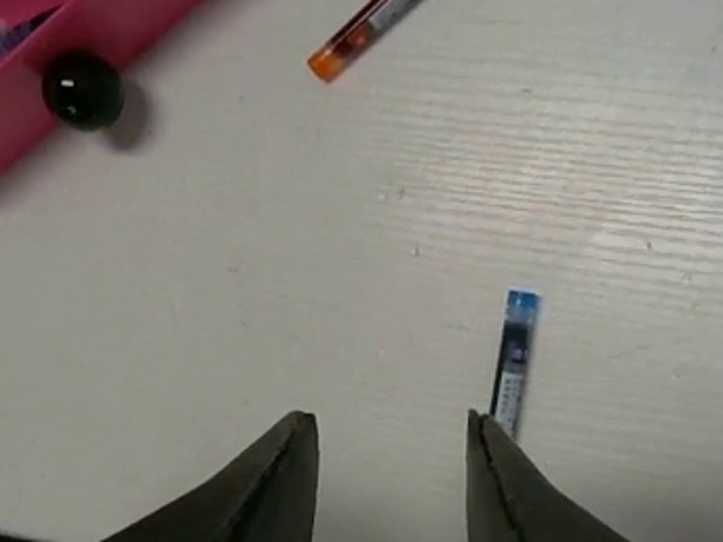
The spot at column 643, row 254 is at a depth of 10.6 inches.
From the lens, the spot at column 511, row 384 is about 10.9 inches away.
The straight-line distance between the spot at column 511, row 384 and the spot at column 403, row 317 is 1.9 inches.
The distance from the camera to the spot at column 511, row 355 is 11.0 inches.
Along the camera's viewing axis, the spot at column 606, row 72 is 11.0 inches out.
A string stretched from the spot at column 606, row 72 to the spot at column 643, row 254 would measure 2.5 inches.
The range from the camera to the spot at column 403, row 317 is 11.9 inches.
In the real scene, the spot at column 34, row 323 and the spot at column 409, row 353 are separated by 7.0 inches, point to point.
